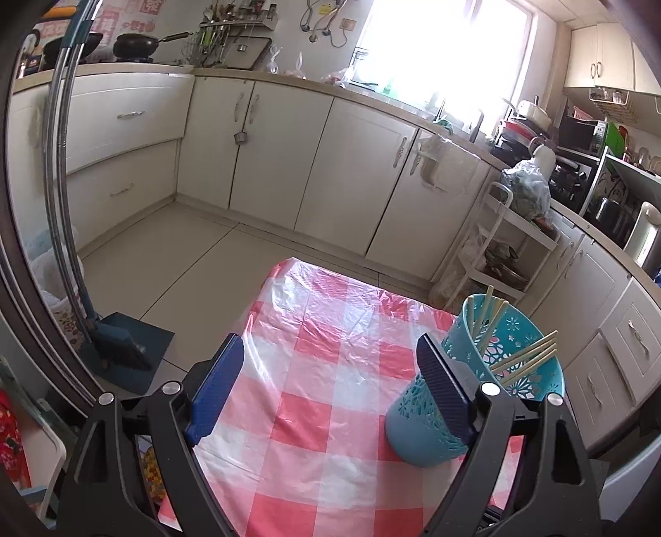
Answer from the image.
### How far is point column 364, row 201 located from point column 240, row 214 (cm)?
62.5 cm

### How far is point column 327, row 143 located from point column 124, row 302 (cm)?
100.4 cm

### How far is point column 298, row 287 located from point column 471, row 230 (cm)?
93.0 cm

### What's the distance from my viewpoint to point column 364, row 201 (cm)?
108.9 cm

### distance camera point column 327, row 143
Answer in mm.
978 mm

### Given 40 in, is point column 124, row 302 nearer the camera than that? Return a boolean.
True

